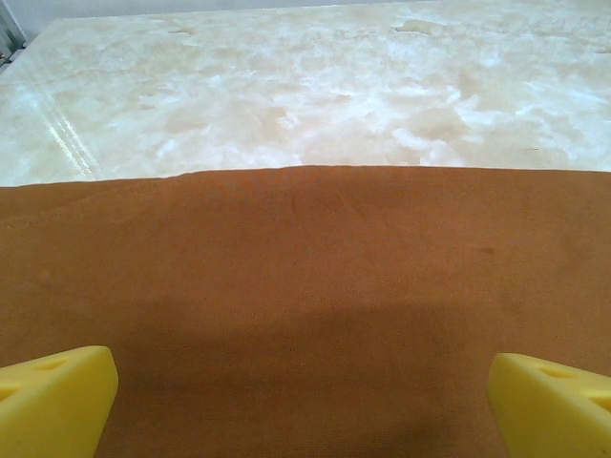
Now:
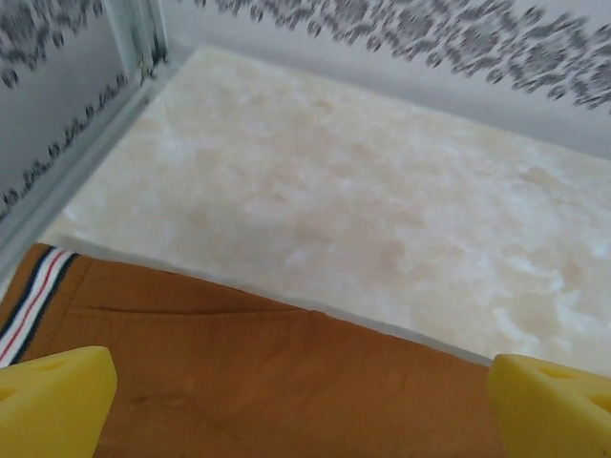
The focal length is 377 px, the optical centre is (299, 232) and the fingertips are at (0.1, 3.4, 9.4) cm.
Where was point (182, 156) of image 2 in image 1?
[38, 103]
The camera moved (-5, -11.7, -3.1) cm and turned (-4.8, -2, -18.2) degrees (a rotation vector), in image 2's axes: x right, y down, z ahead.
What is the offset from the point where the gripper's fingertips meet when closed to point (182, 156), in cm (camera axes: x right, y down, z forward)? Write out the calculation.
In image 1: (38, 103)
Lens distortion: small
Without the rotation = (38, 103) rotated by (4.8, 2, 18.2) degrees = (105, -5)
Disparity in y = -5 - 156 = -161 px
Pixels from centre = -5 - 232 = -237 px
Depth = (focal length · move down - pixels from centre · move ahead) / disparity = (377 · (-11.7) - (-237) · (-3.1)) / (-161) = (-4410.9 - 734.7) / (-161) = -5145.6 / (-161) = 32.0 cm
Right of the camera = (x - centre x) · depth / focal length = (182 - 299) · 32.0 / 377 = -9.9 cm
Down from the camera = (y - centre y) · depth / focal length = (156 - 232) · 32.0 / 377 = -6.5 cm
From the fingertips = (right, down, depth) - fingertips = (-9.9, -6.5, 32.0) - (0.1, 3.4, 9.4) = (-10.0, -9.9, 22.6) cm
If I closed now, would that point be between the fingertips? no
